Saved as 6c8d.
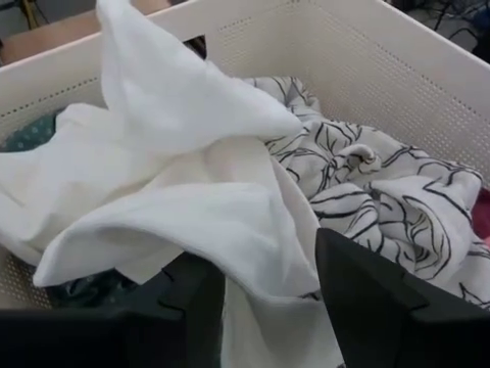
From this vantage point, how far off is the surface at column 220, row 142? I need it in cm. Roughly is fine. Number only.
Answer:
15
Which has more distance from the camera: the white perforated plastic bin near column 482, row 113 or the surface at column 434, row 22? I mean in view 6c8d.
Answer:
surface at column 434, row 22
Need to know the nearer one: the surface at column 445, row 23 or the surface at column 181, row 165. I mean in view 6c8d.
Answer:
surface at column 181, row 165
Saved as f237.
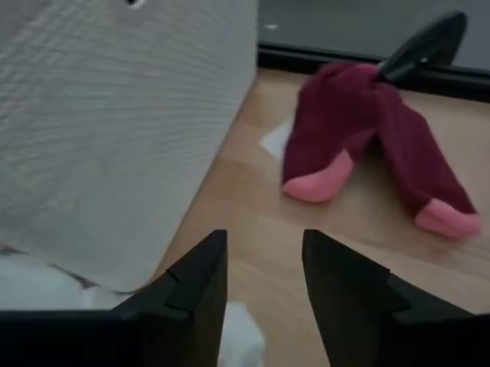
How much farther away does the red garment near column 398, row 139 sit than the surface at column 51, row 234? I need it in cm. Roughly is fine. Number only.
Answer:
9
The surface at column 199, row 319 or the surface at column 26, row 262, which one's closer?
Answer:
surface at column 199, row 319
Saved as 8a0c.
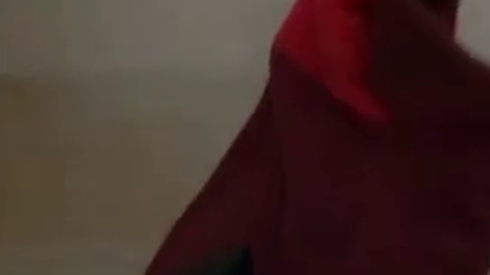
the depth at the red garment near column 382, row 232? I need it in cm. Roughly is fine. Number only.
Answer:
14
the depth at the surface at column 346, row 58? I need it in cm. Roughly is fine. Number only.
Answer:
14
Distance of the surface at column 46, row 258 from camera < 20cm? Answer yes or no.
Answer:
yes
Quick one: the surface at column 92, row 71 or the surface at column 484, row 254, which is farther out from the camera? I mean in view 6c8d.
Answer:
surface at column 92, row 71
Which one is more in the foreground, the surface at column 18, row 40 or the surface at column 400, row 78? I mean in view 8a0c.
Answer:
surface at column 400, row 78
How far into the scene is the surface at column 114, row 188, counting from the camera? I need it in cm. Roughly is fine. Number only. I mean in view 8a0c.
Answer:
15
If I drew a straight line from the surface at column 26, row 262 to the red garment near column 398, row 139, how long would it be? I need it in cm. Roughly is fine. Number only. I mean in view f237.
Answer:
30
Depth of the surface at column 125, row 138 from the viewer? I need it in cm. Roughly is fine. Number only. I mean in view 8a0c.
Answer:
15
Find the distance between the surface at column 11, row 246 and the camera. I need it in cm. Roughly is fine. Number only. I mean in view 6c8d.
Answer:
14
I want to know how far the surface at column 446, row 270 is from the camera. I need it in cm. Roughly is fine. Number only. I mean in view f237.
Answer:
23
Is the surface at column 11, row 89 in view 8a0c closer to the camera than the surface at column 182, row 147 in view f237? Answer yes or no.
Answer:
yes
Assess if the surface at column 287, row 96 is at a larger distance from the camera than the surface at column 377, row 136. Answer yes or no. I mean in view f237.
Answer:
yes
